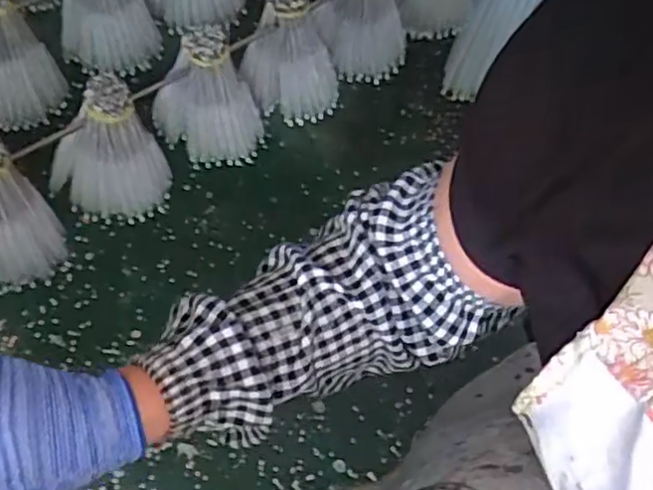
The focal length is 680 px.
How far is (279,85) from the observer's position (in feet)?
2.089

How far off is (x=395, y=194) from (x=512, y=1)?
449 mm

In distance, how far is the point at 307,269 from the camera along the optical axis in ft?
1.381

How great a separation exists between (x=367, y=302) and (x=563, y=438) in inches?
6.03

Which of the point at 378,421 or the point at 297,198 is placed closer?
the point at 378,421

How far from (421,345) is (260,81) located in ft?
1.042

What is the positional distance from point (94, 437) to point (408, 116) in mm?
823

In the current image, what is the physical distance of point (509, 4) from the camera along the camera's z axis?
2.540ft

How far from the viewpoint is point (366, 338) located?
1.448ft

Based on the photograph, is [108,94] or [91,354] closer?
[108,94]

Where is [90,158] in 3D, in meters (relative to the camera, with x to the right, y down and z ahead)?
(-0.178, -0.065, 0.508)

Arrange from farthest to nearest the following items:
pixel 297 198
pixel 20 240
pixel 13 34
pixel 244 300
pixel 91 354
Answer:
pixel 297 198, pixel 91 354, pixel 13 34, pixel 20 240, pixel 244 300

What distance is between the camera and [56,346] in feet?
2.487

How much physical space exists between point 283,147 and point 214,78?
0.421 meters

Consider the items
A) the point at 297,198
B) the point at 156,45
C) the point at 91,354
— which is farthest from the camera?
the point at 297,198

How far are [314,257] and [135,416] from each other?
0.487 feet

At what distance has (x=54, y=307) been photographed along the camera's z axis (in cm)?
78.7

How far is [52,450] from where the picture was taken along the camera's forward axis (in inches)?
12.82

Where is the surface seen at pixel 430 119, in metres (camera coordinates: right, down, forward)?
(0.155, -0.188, 1.057)

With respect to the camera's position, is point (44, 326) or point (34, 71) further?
point (44, 326)

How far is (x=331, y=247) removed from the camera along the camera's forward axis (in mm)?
445

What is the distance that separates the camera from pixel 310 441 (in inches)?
29.38

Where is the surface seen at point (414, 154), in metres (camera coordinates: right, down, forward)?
(0.131, -0.135, 1.051)
